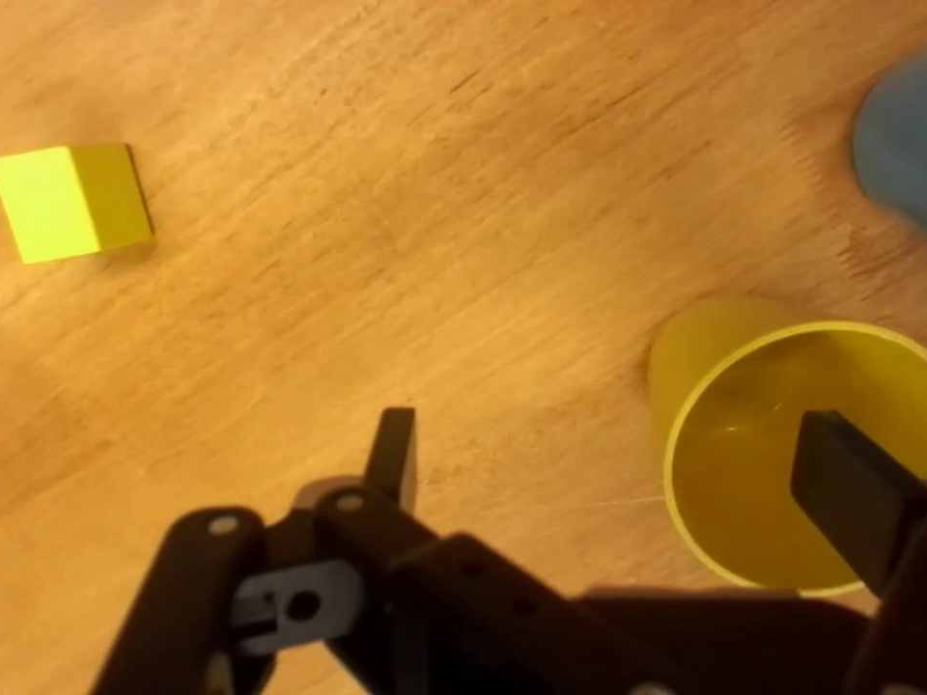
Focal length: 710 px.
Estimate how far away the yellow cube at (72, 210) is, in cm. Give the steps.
Physical size ≈ 3.4 cm
Opposite edges: (60, 147), (81, 254)
Size in the image = √((81 - 60)² + (254 - 147)²) = 109 px
Depth = focal length · physical size / size in the image = 710 · 3.4 / 109 = 22.1 cm
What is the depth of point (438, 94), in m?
0.239
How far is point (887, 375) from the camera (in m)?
0.196
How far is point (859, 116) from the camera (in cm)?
22.8
